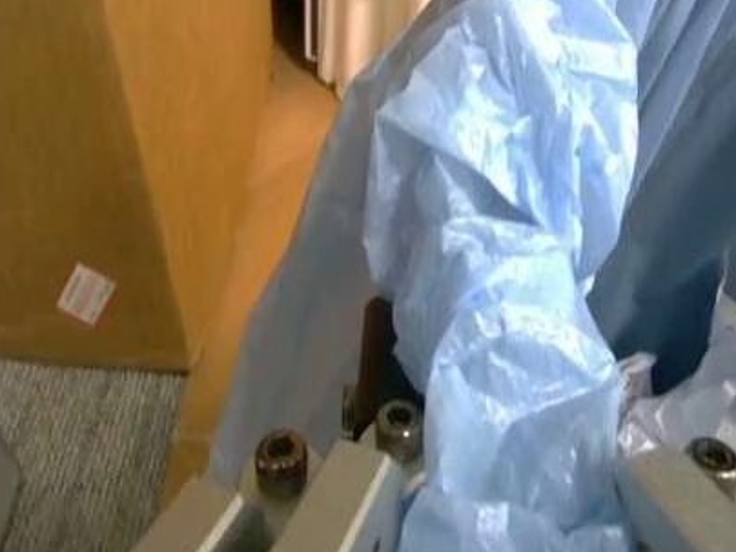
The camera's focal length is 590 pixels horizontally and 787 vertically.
**Question:** Could you check which is nearer to the camera, pixel (90, 501) or pixel (715, 128)?
**Answer:** pixel (715, 128)

**Question:** Could you check which is nearer to the camera, pixel (168, 48) or pixel (214, 190)?
**Answer:** pixel (168, 48)

**Question:** Give me the depth of pixel (110, 432). [millimeters] Just the number.
**Answer:** 466

**Question:** Distance of pixel (201, 163) relative to pixel (168, 48)? [millimeters] Just the number.
**Answer:** 87

**Question:** Depth reading at pixel (77, 551)? [millimeters] Just the number.
**Answer:** 425

**Question:** Along the viewing direction, how far away is pixel (201, 163)? [millimeters] Just the number.
**Answer:** 449

**Question:** how far pixel (110, 432) from pixel (214, 190)
[millimeters] Just the number.
**Answer:** 162

